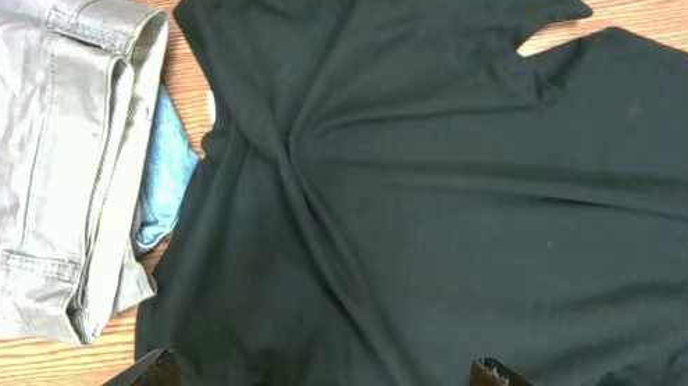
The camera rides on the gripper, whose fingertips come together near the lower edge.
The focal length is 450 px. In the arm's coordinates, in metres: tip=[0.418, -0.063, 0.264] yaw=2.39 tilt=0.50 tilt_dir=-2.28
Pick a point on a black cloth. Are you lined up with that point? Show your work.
Black cloth: pixel (466, 202)
Going straight down, the gripper lands at: (332, 270)
Gap right in the image: about 0.106 m
Gap up in the image: about 0.057 m
Image right, in the arm's axes = (cos(yaw), sin(yaw)) = (cos(2.39), sin(2.39)) = (-0.731, 0.683)
Image up, in the arm's axes = (-sin(yaw), cos(yaw)) = (-0.683, -0.731)
Move = gap right * image right + gap up * image up = 0.106 * (-0.731, 0.683) + 0.057 * (-0.683, -0.731) = (-0.116, 0.031) m
Target = tip + move = (0.418, -0.063) + (-0.116, 0.031) = (0.302, -0.032) m
Distance to move = sqrt((-0.116)^2 + 0.031^2) = 0.120 m
Lined up (within 0.02 m)? 0.120 >= 0.02, so no
